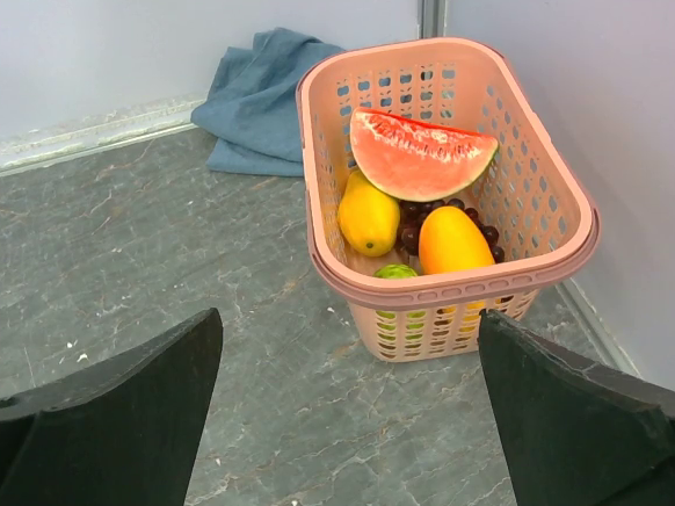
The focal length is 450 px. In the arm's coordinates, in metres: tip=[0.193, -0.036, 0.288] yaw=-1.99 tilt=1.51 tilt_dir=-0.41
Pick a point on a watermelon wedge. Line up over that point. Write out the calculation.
Watermelon wedge: pixel (414, 160)
Going straight down, the gripper lands at: (388, 478)
Error right in the image ≈ 0.044 m
Error up in the image ≈ 0.277 m
Image right, in the arm's axes = (cos(yaw), sin(yaw)) = (cos(-1.99), sin(-1.99)) = (-0.407, -0.913)
Image up, in the arm's axes = (-sin(yaw), cos(yaw)) = (0.913, -0.407)
Move = error right × image right + error up × image up = 0.044 × (-0.407, -0.913) + 0.277 × (0.913, -0.407) = (0.235, -0.153) m
Goal = tip + move = (0.193, -0.036) + (0.235, -0.153) = (0.428, -0.189) m
Distance to move = √(0.235² + (-0.153)²) = 0.280 m
Lined up before the move (within 0.02 m)? 0.280 ≥ 0.02, so no
